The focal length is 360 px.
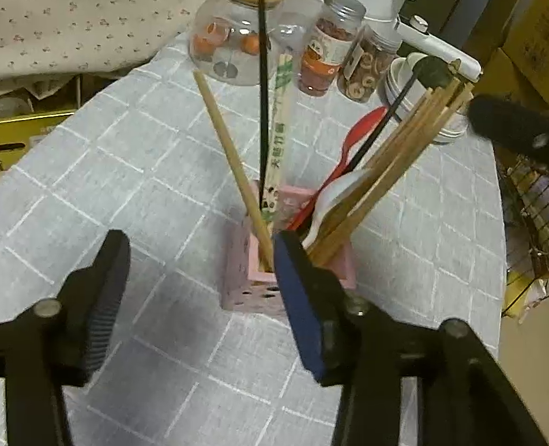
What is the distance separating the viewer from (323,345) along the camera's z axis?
0.080m

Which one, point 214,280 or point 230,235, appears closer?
point 214,280

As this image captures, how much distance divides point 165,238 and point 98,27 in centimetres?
43.0

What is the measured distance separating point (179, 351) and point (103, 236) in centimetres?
12.3

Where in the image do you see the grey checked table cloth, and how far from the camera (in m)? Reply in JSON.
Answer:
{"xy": [101, 201], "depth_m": 0.307}

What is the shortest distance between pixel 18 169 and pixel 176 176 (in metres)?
0.166

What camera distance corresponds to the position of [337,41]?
16.31 inches

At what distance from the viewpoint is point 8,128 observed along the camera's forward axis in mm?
441

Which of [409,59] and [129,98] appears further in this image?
[409,59]

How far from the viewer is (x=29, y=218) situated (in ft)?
0.884

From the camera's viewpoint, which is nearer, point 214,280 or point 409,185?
point 214,280

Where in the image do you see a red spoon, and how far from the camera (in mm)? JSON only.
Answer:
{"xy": [360, 134], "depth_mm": 245}

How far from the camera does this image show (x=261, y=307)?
293 millimetres

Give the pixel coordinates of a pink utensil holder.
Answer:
(245,277)

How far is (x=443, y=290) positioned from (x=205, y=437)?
1.015ft

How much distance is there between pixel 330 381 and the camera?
80 mm

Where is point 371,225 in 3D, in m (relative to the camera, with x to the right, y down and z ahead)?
(0.114, 0.006, 0.409)

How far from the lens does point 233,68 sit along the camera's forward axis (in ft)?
1.444

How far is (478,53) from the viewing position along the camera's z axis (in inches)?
33.00

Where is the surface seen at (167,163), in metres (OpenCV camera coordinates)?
(-0.111, -0.061, 0.353)
